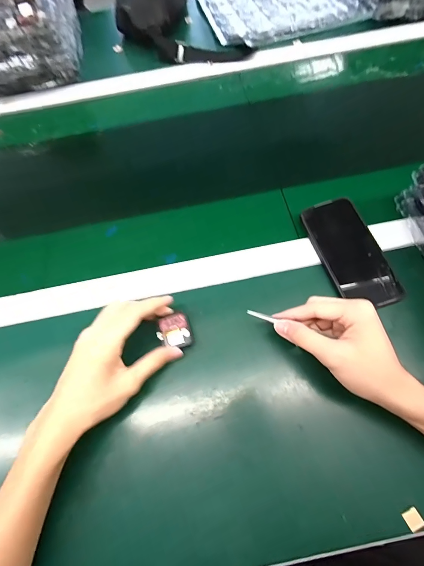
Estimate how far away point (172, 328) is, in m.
0.355
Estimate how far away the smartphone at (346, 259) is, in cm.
39.7
